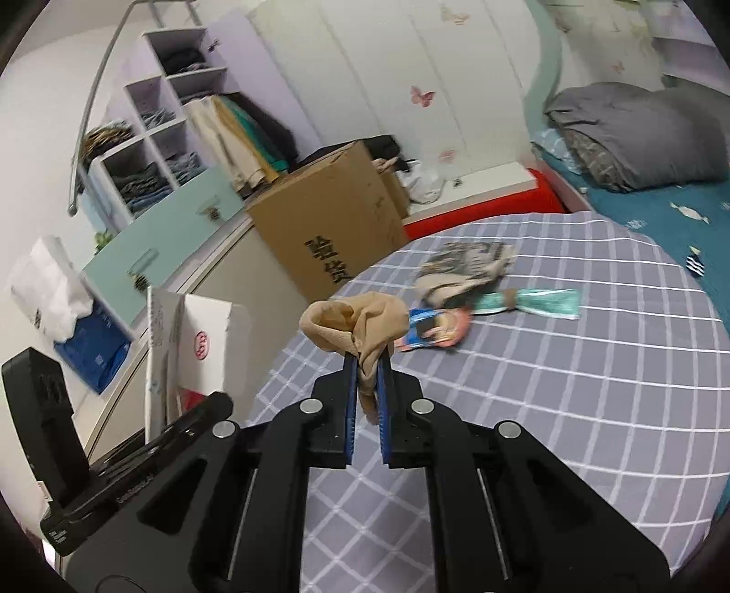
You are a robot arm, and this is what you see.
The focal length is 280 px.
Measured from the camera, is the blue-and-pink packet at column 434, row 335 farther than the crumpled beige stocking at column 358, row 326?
Yes.
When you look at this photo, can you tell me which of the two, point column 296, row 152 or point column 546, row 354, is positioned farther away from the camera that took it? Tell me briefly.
Looks like point column 296, row 152.
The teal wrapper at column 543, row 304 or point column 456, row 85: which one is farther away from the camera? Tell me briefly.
Looks like point column 456, row 85.
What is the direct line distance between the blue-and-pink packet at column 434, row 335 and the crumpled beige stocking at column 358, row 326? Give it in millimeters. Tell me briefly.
~184 mm
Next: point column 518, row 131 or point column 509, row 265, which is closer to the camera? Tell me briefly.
point column 509, row 265
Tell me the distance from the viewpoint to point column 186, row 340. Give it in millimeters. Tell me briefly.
Close to 161 mm.
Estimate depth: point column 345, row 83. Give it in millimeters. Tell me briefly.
1236 mm or so.
